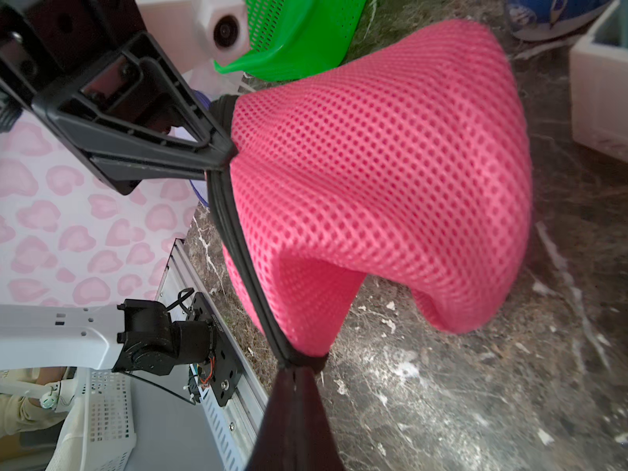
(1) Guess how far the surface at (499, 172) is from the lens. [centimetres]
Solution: 7.6 centimeters
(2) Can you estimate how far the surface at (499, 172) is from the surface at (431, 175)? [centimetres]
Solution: 1.6 centimeters
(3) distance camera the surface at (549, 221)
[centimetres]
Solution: 19.6 centimeters
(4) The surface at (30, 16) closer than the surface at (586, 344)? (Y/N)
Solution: Y
